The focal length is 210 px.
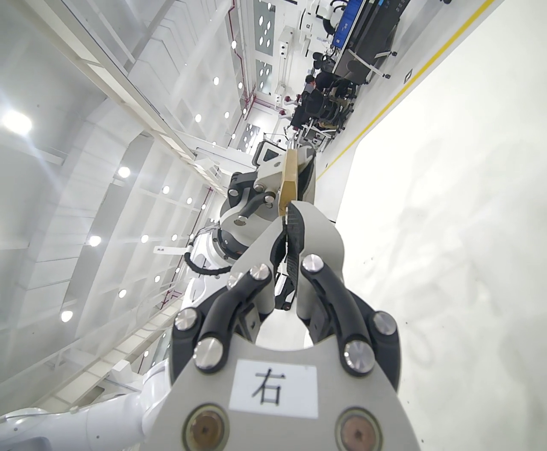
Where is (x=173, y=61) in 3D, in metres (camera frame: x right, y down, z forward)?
(-1.852, -2.818, 3.569)

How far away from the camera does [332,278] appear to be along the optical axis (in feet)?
0.245

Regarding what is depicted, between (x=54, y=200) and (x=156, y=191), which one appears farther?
(x=156, y=191)

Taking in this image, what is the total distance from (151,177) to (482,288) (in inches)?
203.35

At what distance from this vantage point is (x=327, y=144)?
5.454 m

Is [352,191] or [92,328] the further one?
[92,328]

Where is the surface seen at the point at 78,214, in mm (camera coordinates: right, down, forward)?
(-3026, -8, 2949)

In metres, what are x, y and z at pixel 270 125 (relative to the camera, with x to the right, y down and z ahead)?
(-0.112, -2.860, 6.455)

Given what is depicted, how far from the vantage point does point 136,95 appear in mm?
2766

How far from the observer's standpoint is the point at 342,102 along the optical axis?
445.0 cm

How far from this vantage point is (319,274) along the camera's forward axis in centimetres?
7.6

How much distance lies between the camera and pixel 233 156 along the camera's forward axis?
18.496ft

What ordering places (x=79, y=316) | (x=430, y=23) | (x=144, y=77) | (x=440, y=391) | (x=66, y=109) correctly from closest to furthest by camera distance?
(x=440, y=391) < (x=430, y=23) < (x=66, y=109) < (x=144, y=77) < (x=79, y=316)

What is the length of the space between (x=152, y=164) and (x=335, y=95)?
436.8cm

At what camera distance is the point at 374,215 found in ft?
1.253

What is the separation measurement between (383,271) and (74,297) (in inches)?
196.09

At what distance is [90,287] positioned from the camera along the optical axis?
3.554 metres

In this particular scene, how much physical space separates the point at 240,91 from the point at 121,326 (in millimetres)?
7197

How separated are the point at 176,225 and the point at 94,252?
8.055ft

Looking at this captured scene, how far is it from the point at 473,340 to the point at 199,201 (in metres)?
7.088

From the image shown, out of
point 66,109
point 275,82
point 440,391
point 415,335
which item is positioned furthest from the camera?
point 275,82

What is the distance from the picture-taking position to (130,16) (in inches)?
105.34

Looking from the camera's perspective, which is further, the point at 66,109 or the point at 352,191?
the point at 66,109
